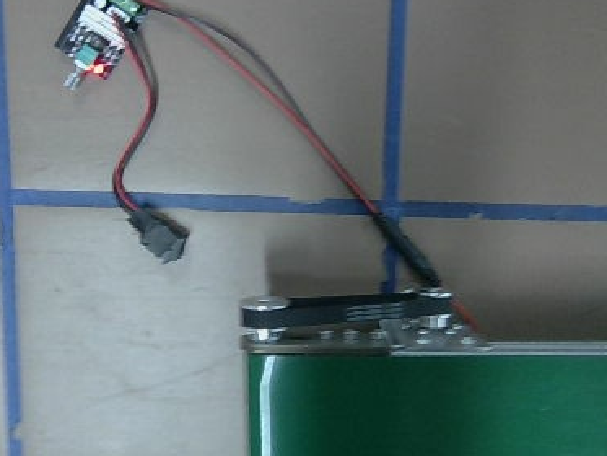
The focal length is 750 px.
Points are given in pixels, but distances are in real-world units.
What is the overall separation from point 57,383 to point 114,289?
7.4 centimetres

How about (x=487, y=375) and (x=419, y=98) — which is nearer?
(x=487, y=375)

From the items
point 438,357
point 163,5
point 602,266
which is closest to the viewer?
point 438,357

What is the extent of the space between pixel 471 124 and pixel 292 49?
11.8 centimetres

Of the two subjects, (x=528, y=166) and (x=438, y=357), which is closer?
(x=438, y=357)

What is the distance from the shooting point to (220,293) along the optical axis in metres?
0.475

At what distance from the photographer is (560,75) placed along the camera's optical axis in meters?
0.469

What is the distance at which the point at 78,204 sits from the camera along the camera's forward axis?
463 millimetres

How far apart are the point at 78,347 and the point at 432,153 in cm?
25.4

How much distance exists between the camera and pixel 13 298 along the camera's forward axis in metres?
0.470

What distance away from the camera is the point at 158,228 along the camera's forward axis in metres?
0.454

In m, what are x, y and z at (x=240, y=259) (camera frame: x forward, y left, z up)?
(0.473, 0.040, -0.020)

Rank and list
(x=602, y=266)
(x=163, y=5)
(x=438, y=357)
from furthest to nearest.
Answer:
(x=602, y=266), (x=163, y=5), (x=438, y=357)

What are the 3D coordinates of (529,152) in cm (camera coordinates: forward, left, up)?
(47.4, -13.8, 4.6)

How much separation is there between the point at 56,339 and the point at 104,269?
5.7 centimetres

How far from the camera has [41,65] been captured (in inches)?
17.81

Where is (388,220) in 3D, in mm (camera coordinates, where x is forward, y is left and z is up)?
(472, -52, 4)

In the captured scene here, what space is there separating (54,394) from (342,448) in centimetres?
19.5

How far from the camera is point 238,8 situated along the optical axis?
45.4 cm

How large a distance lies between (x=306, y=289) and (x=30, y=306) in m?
0.177

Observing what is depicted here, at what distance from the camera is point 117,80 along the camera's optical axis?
0.456m

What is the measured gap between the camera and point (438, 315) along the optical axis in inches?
17.34
